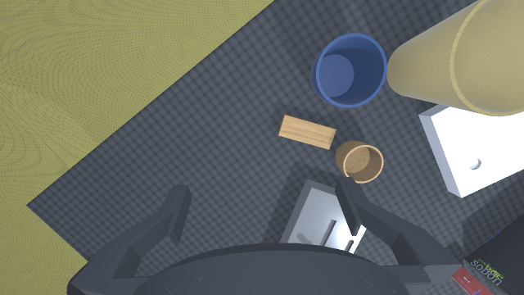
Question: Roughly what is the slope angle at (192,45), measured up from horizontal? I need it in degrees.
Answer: about 0 deg

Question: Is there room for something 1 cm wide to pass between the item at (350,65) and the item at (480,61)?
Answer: yes

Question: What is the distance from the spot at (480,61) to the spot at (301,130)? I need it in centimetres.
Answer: about 18 cm

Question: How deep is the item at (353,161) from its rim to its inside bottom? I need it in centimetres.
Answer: about 3 cm

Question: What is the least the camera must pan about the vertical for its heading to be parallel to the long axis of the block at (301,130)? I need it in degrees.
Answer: about 73 deg

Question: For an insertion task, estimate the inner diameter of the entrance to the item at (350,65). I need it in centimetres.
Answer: about 6 cm

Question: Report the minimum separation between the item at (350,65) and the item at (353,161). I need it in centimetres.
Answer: about 5 cm

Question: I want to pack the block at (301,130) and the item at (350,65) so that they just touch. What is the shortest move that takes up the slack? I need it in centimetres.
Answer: about 3 cm

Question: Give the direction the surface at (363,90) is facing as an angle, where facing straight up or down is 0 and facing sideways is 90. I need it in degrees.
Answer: about 85 deg

